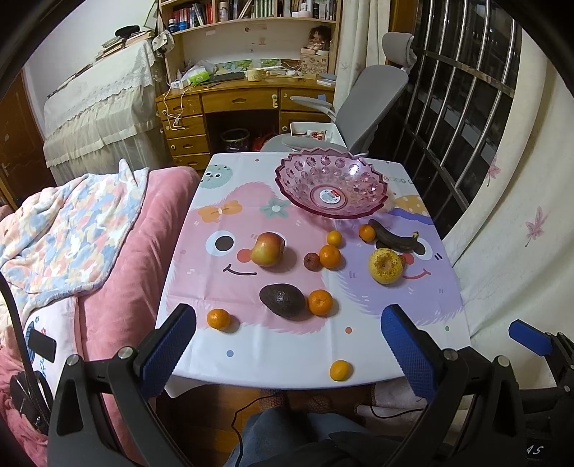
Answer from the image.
Prompt: As seen in the photo, which lies farther from the camera: the spot at x=315, y=121 or the spot at x=464, y=336?
Response: The spot at x=315, y=121.

Prompt: Is the spot at x=290, y=279 located more distant from the camera compared to the spot at x=256, y=178?
Response: No.

Prompt: i need the depth for the spot at x=455, y=313
Response: 36.8cm.

Prompt: Give the 3D distance separating the spot at x=290, y=279 and the spot at x=166, y=273.
Response: 49.8cm.

Prompt: How far apart, point to point, are the spot at x=256, y=178 and the spot at x=379, y=75?
Response: 72.1cm.

